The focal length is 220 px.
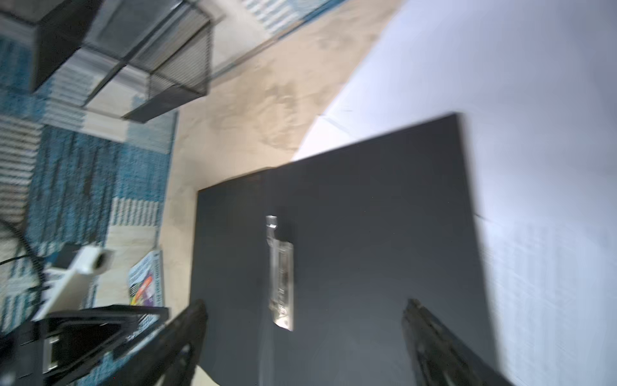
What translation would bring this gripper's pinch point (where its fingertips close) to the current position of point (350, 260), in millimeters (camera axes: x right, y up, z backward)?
(49, -20, -139)

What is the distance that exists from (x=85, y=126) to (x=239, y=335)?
23.74 inches

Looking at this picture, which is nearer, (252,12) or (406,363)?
(406,363)

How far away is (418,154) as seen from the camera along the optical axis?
0.204m

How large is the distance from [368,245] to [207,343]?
13.83 inches

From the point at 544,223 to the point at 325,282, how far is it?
19.0 centimetres

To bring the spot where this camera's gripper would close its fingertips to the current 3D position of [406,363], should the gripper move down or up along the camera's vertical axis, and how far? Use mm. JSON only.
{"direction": "down", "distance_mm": 90}

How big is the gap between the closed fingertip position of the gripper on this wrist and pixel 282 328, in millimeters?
221

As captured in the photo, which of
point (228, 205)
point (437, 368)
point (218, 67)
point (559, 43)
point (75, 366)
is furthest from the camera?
point (218, 67)

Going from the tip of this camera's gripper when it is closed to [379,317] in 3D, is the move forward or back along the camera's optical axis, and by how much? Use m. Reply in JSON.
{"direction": "forward", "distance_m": 0.114}

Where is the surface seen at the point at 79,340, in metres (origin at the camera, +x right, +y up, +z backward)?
(-0.233, -0.145, -0.223)

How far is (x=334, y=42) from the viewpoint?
0.957ft

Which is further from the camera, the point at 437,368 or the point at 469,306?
the point at 469,306

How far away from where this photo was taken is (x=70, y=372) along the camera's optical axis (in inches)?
8.33

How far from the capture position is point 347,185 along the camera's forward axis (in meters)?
0.246

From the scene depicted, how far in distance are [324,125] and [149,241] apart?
0.647m

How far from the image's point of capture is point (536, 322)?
146mm

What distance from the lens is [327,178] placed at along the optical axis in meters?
0.264

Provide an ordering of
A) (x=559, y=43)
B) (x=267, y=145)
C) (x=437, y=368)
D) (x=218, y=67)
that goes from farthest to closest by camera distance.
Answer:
1. (x=218, y=67)
2. (x=267, y=145)
3. (x=559, y=43)
4. (x=437, y=368)

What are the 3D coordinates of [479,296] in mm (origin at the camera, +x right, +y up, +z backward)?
(132, -75, -165)

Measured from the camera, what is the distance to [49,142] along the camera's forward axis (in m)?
0.493

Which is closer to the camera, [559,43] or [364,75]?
[559,43]

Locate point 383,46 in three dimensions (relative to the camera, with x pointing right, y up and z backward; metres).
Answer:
(0.088, 0.151, -0.244)

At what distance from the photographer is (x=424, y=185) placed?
7.77 inches

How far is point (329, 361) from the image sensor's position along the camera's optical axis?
0.770ft

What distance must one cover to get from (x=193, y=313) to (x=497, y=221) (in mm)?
207

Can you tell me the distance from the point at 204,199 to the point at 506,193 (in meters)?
0.467
